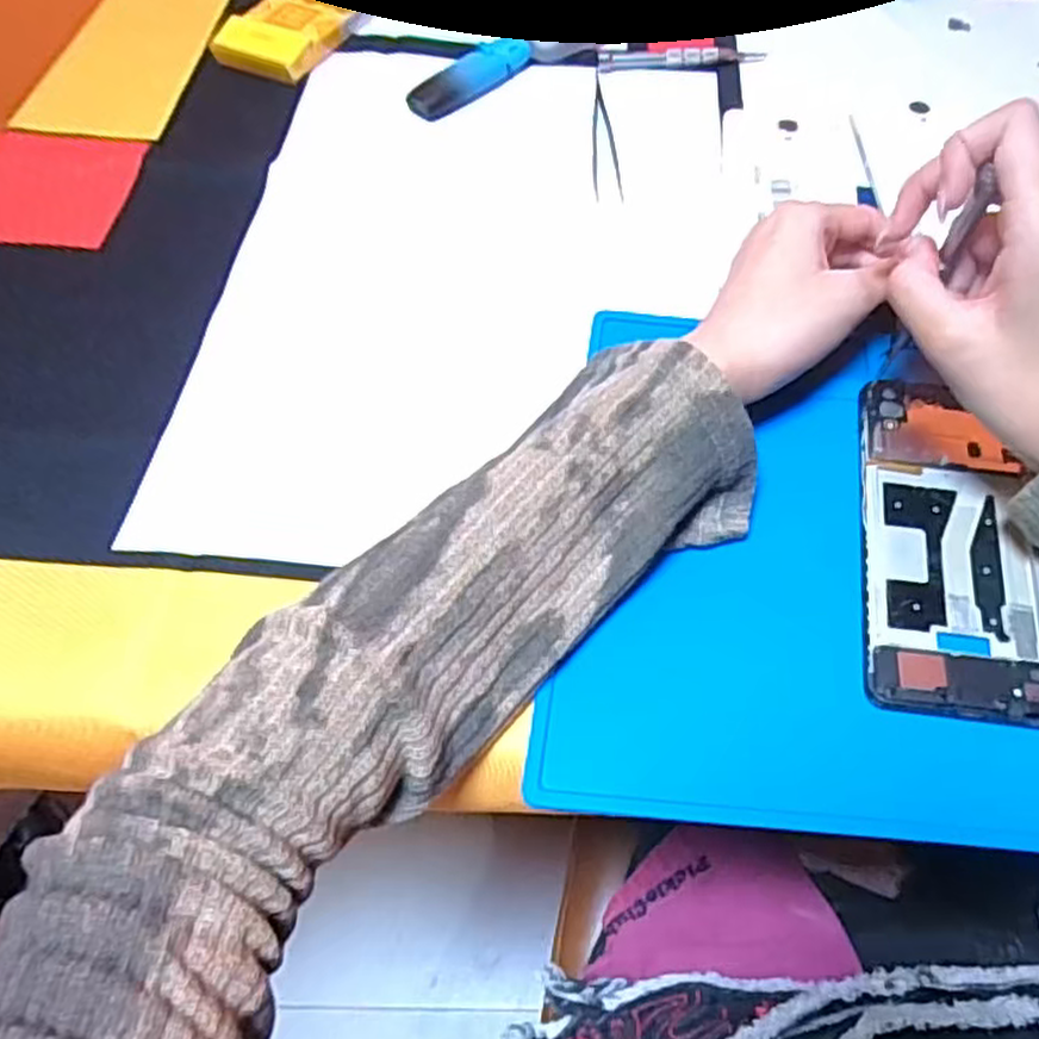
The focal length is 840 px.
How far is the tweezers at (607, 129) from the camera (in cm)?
47.2
